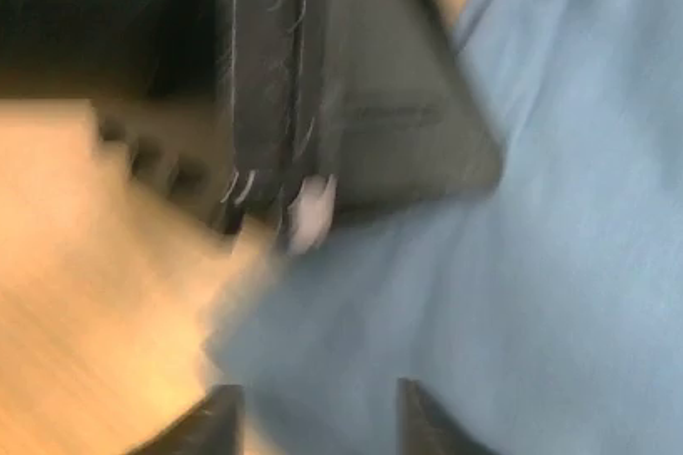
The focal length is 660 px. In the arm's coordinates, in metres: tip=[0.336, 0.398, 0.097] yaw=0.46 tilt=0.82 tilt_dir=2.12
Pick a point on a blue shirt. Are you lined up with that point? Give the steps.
Blue shirt: pixel (640, 240)
Going straight down, the gripper lands at: (343, 361)
Error right in the image ≈ 0.088 m
Error up in the image ≈ 0.037 m
Image right, in the arm's axes = (cos(yaw), sin(yaw)) = (cos(0.46), sin(0.46)) = (0.896, 0.444)
Image up, in the arm's axes = (-sin(yaw), cos(yaw)) = (-0.444, 0.896)
Move = error right · image right + error up · image up = 0.088 · (0.896, 0.444) + 0.037 · (-0.444, 0.896) = (0.062, 0.072) m
Target = tip + move = (0.336, 0.398) + (0.062, 0.072) = (0.398, 0.470) m
Distance to move = √(0.062² + 0.072²) = 0.095 m
Lined up (within 0.02 m)? 0.095 ≥ 0.02, so no
